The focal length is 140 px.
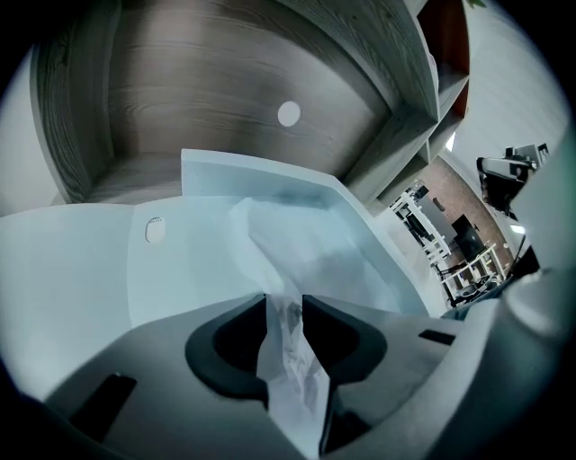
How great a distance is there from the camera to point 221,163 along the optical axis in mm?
109

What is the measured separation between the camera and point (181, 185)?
0.148 m

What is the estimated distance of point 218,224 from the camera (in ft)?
0.431

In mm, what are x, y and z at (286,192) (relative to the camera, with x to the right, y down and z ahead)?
(0, -50, 174)

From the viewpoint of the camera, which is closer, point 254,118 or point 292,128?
point 254,118

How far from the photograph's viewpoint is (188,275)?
10.4 centimetres

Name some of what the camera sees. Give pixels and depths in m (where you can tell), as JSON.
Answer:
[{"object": "round white plug", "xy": [289, 113], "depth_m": 0.214}, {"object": "sheet", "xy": [306, 243]}]

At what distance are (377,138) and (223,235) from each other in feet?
1.642

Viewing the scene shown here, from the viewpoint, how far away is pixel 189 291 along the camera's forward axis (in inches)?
3.82

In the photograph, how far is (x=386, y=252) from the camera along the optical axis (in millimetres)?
149

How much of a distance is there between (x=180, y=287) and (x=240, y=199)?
0.362 ft

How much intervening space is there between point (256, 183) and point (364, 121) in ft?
1.206

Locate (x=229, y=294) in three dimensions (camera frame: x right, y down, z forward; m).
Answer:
(-0.049, 0.054, 0.104)

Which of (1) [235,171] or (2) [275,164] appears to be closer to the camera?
(1) [235,171]

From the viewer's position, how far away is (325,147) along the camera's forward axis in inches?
12.50

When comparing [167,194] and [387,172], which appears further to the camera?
[387,172]

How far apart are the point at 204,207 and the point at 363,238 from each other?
0.663ft

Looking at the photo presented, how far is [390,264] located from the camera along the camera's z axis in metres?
0.147
